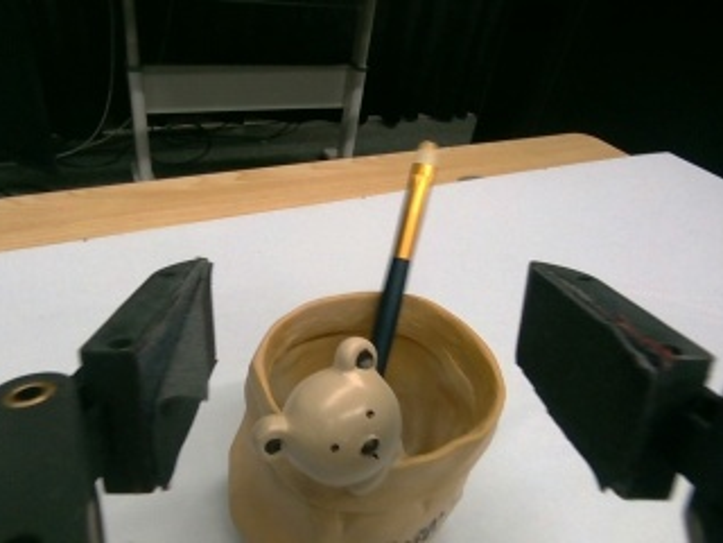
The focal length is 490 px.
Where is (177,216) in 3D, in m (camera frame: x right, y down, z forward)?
(-0.136, -0.041, 0.351)

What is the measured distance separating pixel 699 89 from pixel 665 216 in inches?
36.66

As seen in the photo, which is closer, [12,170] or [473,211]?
[473,211]

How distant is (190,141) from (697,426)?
2.076 m

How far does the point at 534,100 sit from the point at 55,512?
1558 mm

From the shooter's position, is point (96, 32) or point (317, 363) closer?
point (317, 363)

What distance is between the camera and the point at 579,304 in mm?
86

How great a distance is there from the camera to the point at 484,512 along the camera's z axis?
0.202 m

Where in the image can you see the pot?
(428, 451)

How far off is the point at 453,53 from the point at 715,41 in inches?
50.74

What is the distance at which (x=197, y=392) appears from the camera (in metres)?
0.090

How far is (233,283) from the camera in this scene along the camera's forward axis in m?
0.281

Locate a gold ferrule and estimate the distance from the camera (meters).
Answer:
(412, 222), 0.192 meters

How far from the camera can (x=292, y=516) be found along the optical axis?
14.0cm

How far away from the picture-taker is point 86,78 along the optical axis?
135.8 cm

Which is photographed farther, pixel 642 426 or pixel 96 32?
pixel 96 32

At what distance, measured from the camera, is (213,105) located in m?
1.552

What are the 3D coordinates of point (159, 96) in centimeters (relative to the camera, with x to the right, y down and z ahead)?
(-62.0, -53.7, 145.0)

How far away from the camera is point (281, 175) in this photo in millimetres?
427
